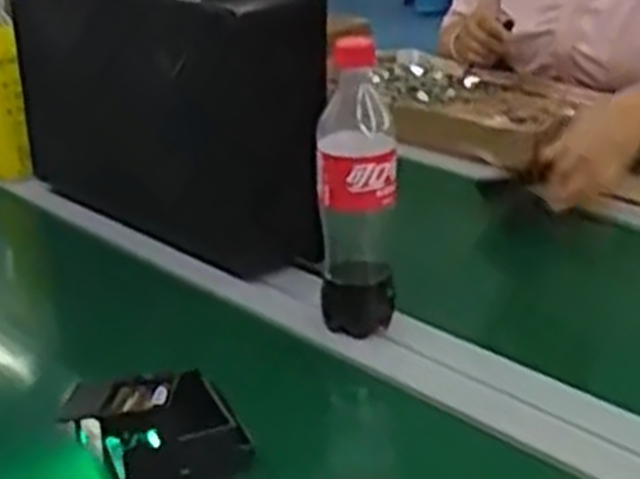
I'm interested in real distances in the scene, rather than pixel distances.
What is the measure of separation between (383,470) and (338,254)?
0.694 ft

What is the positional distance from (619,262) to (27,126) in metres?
0.71

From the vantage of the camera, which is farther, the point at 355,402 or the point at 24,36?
the point at 24,36

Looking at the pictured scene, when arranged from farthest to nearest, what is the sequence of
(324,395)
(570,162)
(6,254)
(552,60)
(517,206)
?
(552,60) → (6,254) → (517,206) → (570,162) → (324,395)

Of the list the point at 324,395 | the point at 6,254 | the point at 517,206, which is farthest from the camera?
the point at 6,254

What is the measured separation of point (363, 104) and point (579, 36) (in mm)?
752

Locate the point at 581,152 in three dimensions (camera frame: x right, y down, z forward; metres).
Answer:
(0.258, -0.086, 1.087)

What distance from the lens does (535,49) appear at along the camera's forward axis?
1547mm

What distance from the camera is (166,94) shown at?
1.03 metres

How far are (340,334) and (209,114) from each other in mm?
256

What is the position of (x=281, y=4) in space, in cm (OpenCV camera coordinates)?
(-3.4, -20.8, 95.1)

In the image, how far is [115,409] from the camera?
29.04 inches

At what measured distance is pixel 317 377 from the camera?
92.9 centimetres

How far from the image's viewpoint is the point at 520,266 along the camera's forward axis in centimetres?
127.3

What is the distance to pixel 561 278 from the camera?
128.9 centimetres

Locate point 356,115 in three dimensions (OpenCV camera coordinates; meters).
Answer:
(0.028, -0.096, 0.840)

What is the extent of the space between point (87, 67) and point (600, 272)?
0.63m

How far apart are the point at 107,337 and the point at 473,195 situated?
0.42m

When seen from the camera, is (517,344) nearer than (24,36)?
No

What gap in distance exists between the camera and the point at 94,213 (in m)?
1.23

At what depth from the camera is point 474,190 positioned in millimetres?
1177

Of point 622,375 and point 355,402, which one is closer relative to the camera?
point 355,402

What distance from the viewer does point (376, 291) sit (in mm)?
887
